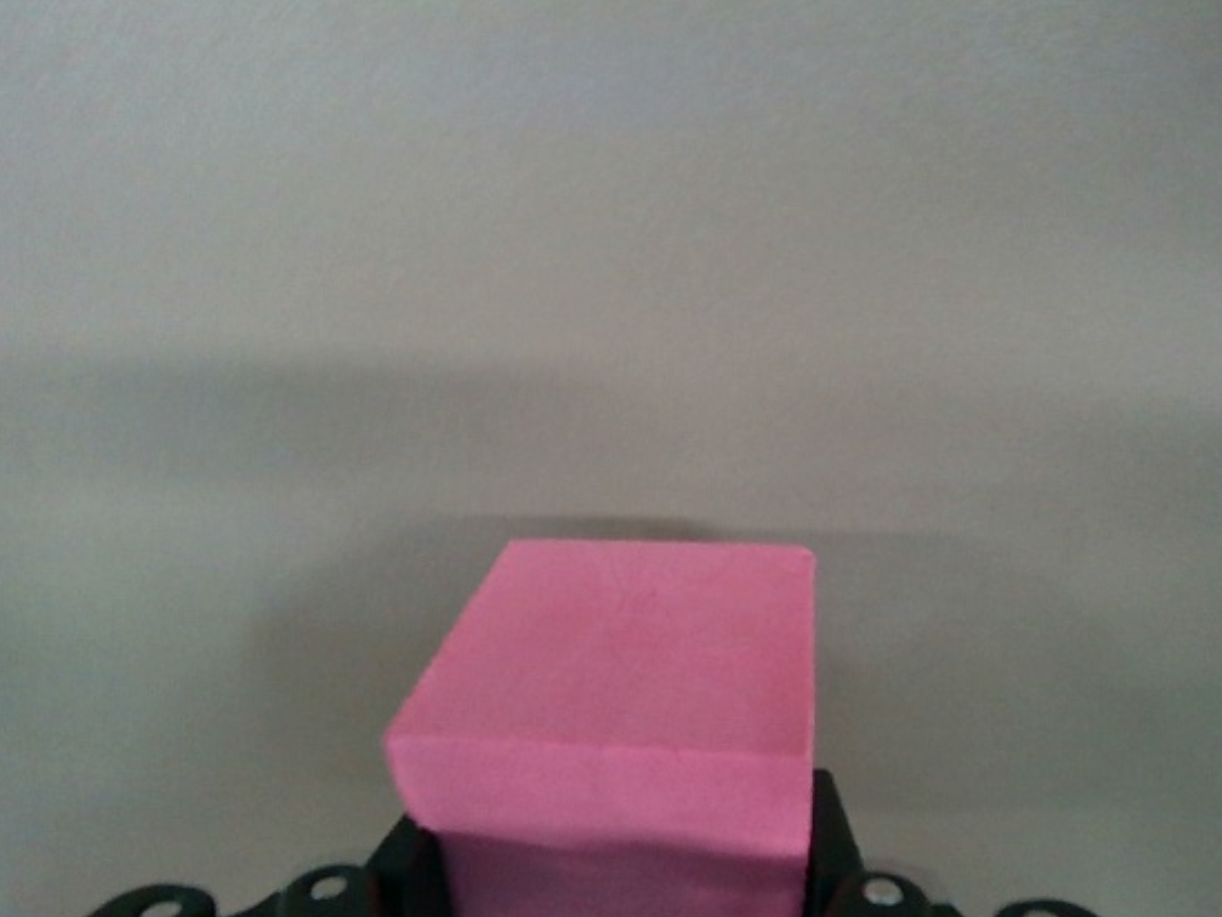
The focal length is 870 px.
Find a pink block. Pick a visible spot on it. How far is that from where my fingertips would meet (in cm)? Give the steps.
Where the fingertips would meet: pixel (634, 836), depth ≈ 16.4 cm
Pink block: pixel (599, 744), depth ≈ 11.5 cm
Forward = object depth − fingertip depth = 11.5 − 16.4 = -4.9 cm
Right of the fingertips ≈ -0.1 cm
Down from the fingertips ≈ -3.1 cm
Total distance = √(forward² + right² + down²) = √((-4.9)² + (-0.1)² + (-3.1)²) = 5.8 cm
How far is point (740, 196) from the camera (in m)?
0.19
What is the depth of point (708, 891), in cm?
12.2
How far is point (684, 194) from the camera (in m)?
0.19
